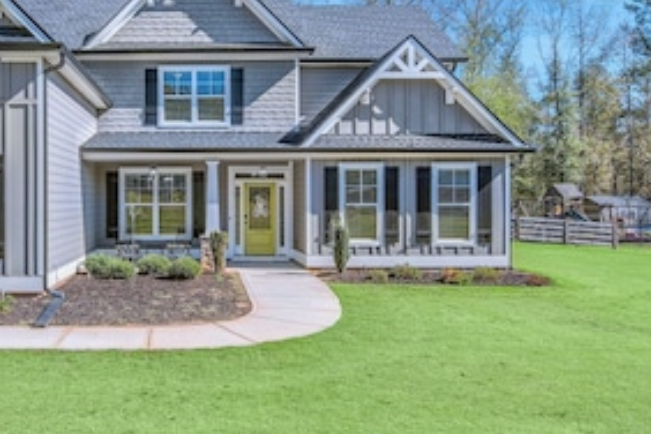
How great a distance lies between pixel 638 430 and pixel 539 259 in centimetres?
1621

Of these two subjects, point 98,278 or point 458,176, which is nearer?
point 98,278

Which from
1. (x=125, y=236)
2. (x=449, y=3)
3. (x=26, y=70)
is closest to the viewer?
(x=26, y=70)

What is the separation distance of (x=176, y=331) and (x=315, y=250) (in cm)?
807

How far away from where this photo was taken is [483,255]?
18.6 meters

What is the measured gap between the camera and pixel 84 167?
16384 millimetres

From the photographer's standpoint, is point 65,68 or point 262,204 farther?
point 262,204

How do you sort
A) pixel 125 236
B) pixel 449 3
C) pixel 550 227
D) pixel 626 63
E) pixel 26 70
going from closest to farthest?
pixel 26 70 → pixel 125 236 → pixel 550 227 → pixel 449 3 → pixel 626 63

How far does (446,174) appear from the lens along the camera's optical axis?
1845 cm

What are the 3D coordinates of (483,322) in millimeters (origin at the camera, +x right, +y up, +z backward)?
(2341, -1610, -11706)

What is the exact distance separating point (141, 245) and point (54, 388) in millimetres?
10954

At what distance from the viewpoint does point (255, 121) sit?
60.8 feet

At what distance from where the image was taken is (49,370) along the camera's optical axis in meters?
7.57

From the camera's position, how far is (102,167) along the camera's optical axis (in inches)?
697

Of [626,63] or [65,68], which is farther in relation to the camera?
[626,63]

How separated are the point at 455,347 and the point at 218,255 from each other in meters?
7.32

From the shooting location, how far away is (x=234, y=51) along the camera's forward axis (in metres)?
18.1

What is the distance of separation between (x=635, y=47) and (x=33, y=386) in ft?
168

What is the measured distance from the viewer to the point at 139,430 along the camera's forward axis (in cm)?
578

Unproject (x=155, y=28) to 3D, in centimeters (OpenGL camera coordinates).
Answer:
(-442, 490, -1786)

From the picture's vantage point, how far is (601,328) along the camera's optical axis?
454 inches

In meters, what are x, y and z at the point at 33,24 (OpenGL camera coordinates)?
(-5.14, 3.41, -11.74)

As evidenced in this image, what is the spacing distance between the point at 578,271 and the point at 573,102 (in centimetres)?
3137
